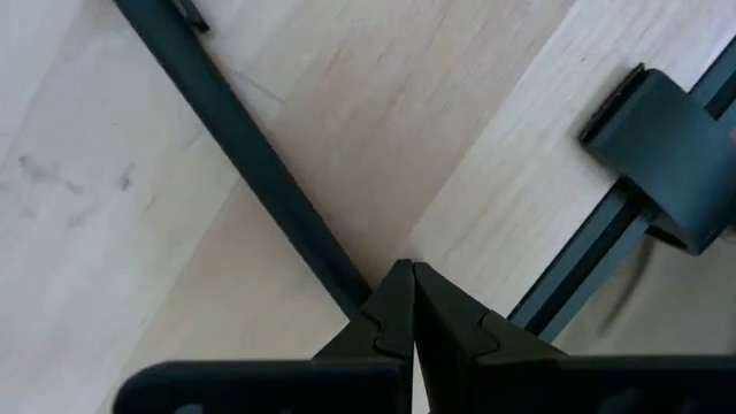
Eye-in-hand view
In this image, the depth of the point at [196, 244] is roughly 93 mm.
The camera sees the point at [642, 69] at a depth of 88 mm.
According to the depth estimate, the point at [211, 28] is 81 mm from the camera.
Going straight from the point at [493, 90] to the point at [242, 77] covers 59 mm.
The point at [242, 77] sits 84 mm from the camera.
